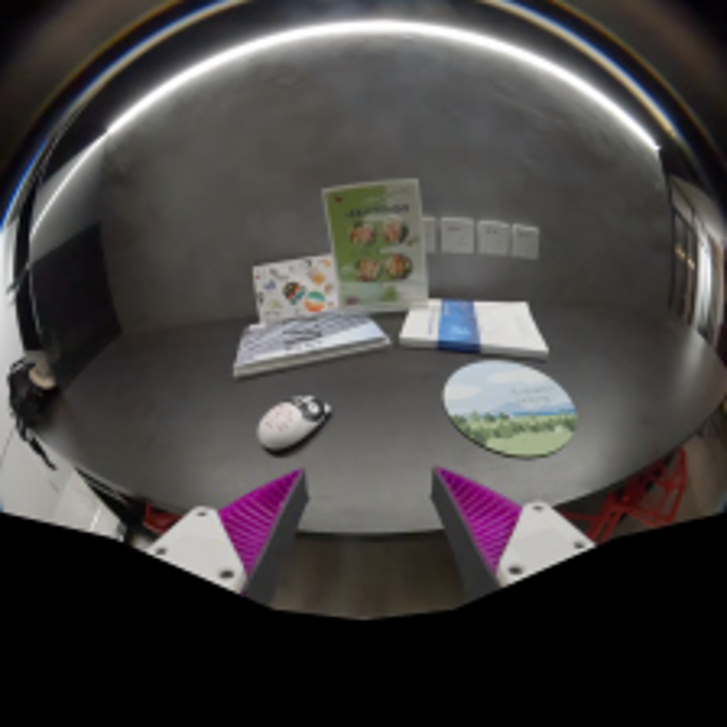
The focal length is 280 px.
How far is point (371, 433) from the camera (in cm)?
35.3
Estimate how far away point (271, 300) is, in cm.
68.8
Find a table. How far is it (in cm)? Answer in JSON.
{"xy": [196, 374], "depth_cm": 51.2}
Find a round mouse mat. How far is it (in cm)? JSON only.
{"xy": [511, 407], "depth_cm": 36.5}
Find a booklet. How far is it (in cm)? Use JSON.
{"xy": [306, 326], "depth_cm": 63.9}
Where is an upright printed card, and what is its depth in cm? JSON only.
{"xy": [371, 235], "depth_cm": 59.2}
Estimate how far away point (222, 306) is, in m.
0.76
